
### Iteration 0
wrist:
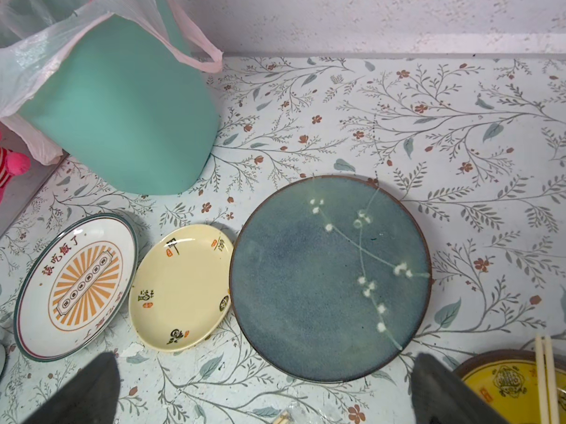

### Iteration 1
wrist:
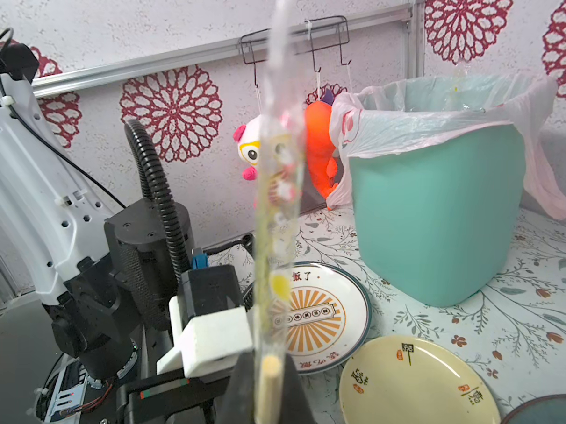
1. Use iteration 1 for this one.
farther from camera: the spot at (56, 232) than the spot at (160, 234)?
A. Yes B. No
A
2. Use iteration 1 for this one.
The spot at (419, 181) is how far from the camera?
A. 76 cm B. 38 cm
B
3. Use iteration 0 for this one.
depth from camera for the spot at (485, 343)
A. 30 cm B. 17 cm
A
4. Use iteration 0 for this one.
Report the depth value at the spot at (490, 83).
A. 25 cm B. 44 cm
B
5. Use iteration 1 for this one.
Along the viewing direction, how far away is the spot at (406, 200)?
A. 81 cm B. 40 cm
B
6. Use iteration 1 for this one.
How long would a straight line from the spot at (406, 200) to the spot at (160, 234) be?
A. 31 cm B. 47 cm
A
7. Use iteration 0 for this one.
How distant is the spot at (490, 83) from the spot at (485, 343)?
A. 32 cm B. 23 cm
A
